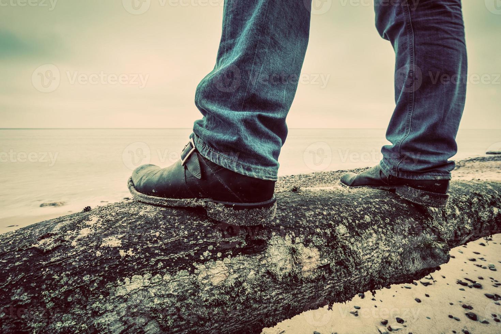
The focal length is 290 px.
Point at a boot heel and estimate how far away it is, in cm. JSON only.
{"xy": [241, 214], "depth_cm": 51.6}
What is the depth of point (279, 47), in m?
0.51
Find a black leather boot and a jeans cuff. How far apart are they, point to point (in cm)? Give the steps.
Black leather boot: pixel (206, 189), depth ≈ 53.6 cm
Jeans cuff: pixel (233, 163), depth ≈ 51.2 cm
Offset in the image plane ≈ 7.0 cm
Depth offset = 53.6 − 51.2 = 2.4 cm
Distance = √(offset in the image plane² + depth offset²) = √(7.0² + 2.4²) = 7.4 cm
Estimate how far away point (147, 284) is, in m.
0.44
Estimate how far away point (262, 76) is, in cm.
50.3
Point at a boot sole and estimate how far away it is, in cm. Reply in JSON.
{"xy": [216, 207], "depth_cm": 52.5}
